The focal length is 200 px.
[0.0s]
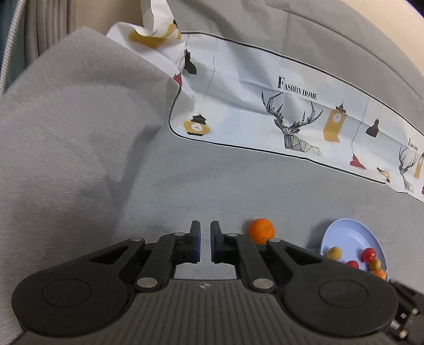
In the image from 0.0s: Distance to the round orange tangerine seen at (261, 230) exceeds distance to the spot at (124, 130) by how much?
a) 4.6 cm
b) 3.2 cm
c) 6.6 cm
c
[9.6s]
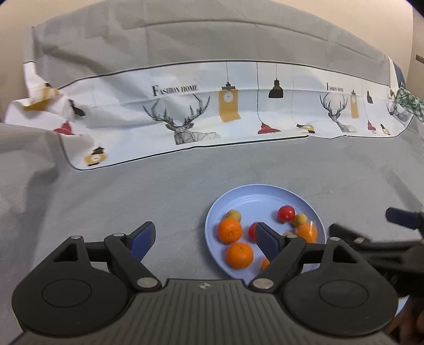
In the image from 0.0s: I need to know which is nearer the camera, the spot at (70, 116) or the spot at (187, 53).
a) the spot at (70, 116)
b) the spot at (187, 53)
a
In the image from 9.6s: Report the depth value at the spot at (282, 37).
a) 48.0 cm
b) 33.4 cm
a
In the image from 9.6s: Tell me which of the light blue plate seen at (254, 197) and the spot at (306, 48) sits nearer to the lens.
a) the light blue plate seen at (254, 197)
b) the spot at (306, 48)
a
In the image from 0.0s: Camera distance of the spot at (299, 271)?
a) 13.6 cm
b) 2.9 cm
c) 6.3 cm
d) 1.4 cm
c
